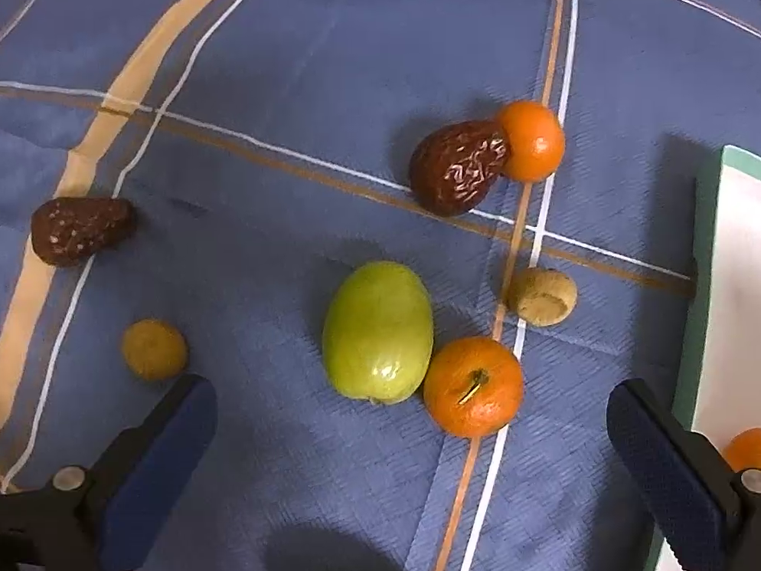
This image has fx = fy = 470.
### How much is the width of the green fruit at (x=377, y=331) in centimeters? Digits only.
3.7

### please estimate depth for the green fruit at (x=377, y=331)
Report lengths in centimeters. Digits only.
14.8

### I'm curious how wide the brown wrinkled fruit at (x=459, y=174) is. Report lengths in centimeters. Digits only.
4.2

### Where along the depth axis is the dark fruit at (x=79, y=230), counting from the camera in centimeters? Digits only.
17.2

